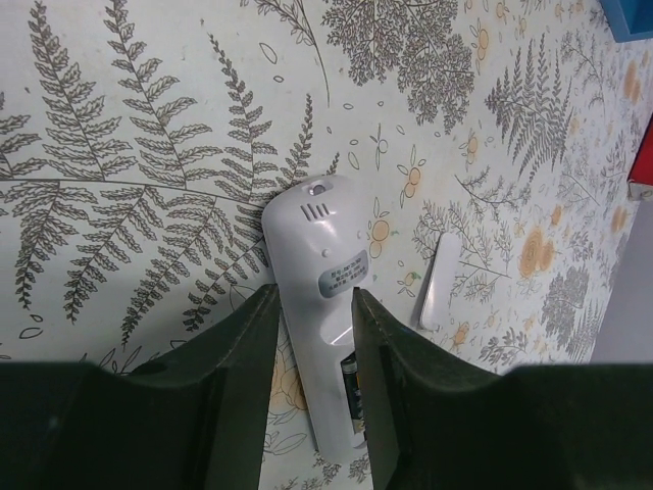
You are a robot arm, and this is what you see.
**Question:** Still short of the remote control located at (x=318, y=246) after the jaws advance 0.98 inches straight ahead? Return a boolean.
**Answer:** False

